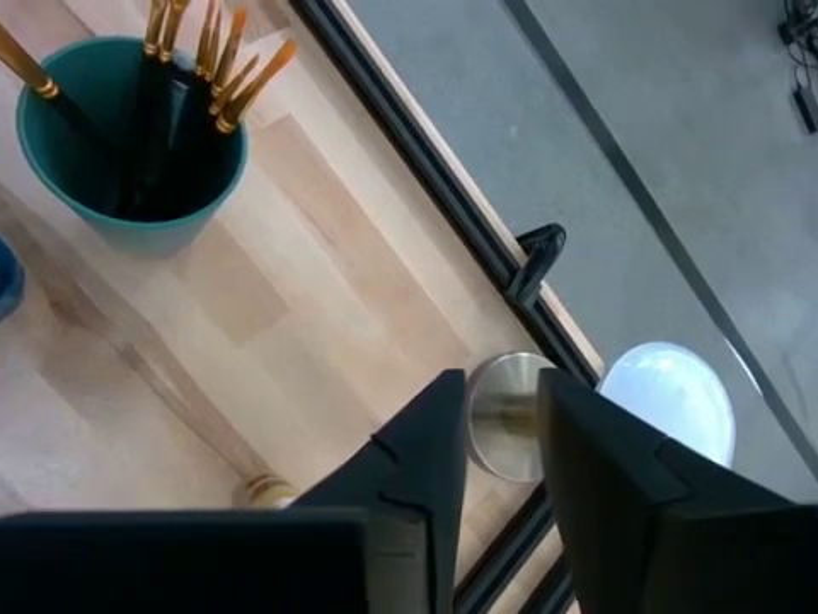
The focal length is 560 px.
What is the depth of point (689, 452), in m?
0.070
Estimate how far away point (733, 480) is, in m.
0.064
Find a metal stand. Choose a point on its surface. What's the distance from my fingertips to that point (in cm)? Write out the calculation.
Where the fingertips would meet: pixel (515, 397), depth ≈ 10.9 cm
Metal stand: pixel (506, 435), depth ≈ 41.7 cm
Forward = object depth - fingertip depth = 41.7 - 10.9 = 30.8 cm
Right of the fingertips ≈ 2.4 cm
Down from the fingertips ≈ 8.1 cm
Total distance = √(forward² + right² + down²) = √(30.8² + 2.4² + 8.1²) = 31.9 cm
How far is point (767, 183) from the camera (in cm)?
206.5
